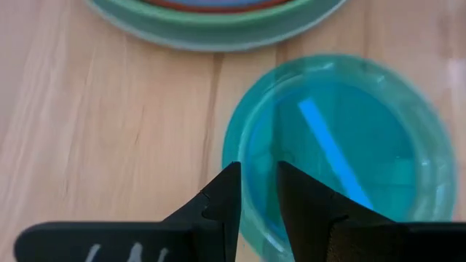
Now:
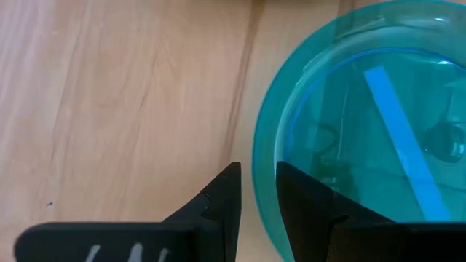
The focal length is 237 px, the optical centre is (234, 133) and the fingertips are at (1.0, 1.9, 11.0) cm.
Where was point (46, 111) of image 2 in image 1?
[60, 153]
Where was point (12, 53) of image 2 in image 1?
[32, 111]
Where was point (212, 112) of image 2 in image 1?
[189, 144]
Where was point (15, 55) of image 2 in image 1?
[34, 112]
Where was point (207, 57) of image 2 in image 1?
[183, 104]
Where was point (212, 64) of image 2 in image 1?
[187, 107]
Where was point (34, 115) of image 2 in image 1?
[51, 157]
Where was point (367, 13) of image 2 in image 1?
[295, 63]
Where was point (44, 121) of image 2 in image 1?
[59, 161]
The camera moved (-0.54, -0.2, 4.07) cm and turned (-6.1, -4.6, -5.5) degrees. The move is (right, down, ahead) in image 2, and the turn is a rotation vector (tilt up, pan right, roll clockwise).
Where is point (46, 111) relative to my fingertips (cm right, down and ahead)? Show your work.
Same point in image 1: (60, 153)
Lens distortion: small
Corrected for the turn = (60, 153) rotated by (6.1, 4.6, 5.5) degrees = (88, 112)
Shift in x = 88 - 46 = 42 px
Pixels from centre = 88 - 234 = -146 px
Depth = (focal length * move right - pixels from centre * move ahead) / shift = (237 * (-0.54) - (-146) * 4.07) / 42 = (-127.98 - (-594.22)) / 42 = 466.24 / 42 = 11.1 cm
Right of the camera ≈ -9.0 cm
Down from the camera ≈ -1.0 cm
From the fingertips = (right, down, depth) - fingertips = (-9.0, -1.0, 11.1) - (1.0, 1.9, 11.0) = (-10.0, -2.9, 0.1) cm
Between the fingers? no
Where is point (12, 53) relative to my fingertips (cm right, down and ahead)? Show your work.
Same point in image 1: (32, 111)
Lens distortion: small
Corrected for the turn = (32, 111) rotated by (6.1, 4.6, 5.5) degrees = (63, 70)
Shift in x = 63 - 12 = 51 px
Pixels from centre = 63 - 234 = -171 px
Depth = (focal length * move right - pixels from centre * move ahead) / shift = (237 * (-0.54) - (-171) * 4.07) / 51 = (-127.98 - (-695.97)) / 51 = 567.99 / 51 = 11.1 cm
Right of the camera ≈ -10.6 cm
Down from the camera ≈ -3.8 cm
From the fingertips = (right, down, depth) - fingertips = (-10.6, -3.8, 11.1) - (1.0, 1.9, 11.0) = (-11.6, -5.7, 0.1) cm
Between the fingers? no
